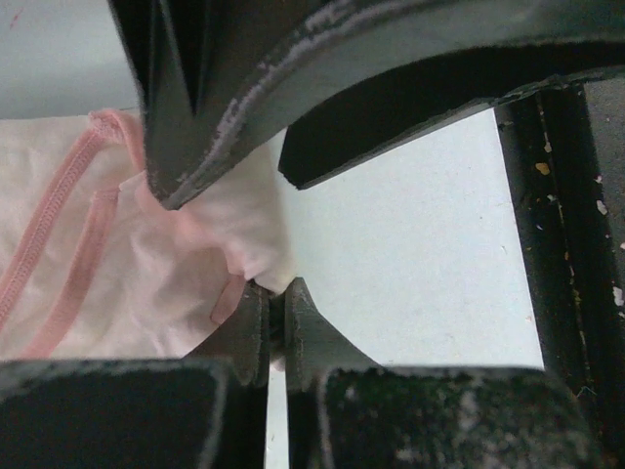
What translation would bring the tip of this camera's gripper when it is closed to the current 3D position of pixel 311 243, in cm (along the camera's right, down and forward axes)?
(1.0, -1.6, 1.4)

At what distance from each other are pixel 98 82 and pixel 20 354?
0.331ft

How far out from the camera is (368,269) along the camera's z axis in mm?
166

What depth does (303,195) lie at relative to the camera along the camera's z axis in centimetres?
16.2

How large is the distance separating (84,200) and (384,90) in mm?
105

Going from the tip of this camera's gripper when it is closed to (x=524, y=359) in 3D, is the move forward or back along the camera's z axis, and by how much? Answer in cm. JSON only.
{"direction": "forward", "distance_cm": 2.4}

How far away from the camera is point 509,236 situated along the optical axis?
17.1cm

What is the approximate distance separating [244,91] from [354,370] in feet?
0.140

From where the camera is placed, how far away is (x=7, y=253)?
13.7 centimetres

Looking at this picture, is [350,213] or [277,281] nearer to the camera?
[277,281]

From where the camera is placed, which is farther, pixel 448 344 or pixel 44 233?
pixel 448 344

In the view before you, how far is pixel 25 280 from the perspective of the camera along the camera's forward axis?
5.40 inches

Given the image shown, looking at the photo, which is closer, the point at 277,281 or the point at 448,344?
the point at 277,281

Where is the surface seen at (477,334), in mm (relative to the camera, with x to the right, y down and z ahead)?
(65, 40, 171)

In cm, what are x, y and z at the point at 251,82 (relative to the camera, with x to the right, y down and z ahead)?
(-0.9, -2.1, 5.8)

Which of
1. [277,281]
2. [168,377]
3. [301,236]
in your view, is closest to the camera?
[168,377]

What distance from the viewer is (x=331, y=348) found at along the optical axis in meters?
0.085

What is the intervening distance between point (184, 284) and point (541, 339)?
0.471 feet

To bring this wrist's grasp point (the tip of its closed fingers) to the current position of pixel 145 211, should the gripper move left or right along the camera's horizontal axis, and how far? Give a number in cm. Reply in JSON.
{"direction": "left", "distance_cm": 4.6}

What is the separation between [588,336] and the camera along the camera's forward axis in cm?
17.9

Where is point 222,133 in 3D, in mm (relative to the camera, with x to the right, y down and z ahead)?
(-16, -18, 72)

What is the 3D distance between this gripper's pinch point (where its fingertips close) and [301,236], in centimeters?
2.4

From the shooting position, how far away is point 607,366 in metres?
0.178

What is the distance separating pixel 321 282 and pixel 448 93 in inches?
3.51

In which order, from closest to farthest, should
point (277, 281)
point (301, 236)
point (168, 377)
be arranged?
point (168, 377)
point (277, 281)
point (301, 236)

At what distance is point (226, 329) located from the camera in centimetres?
9.5
